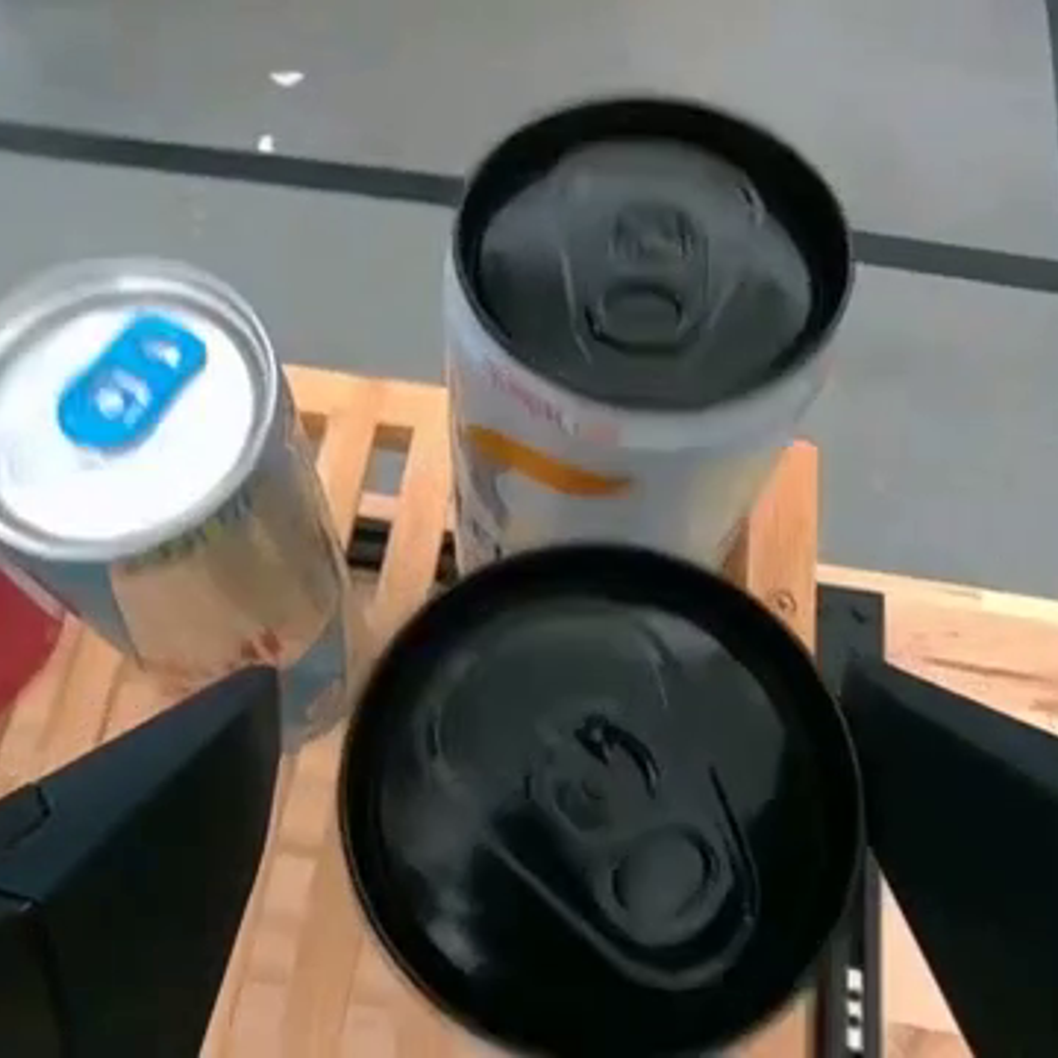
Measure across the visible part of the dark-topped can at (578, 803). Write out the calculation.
Actual size ≈ 5.6 cm
Endpoints: (342, 803), (859, 803)
Size in pixels = 859 - 342 = 517 px
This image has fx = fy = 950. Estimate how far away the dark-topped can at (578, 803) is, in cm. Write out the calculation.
Distance = focal length × actual size / size in pixels = 950 × 5.6 / 517 = 10.3 cm
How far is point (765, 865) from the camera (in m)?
0.100
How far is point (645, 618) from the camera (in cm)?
11.2
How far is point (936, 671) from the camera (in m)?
0.428
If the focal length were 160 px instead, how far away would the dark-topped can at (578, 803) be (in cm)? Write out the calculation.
Distance = focal length × actual size / size in pixels = 160 × 5.6 / 517 = 1.7 cm
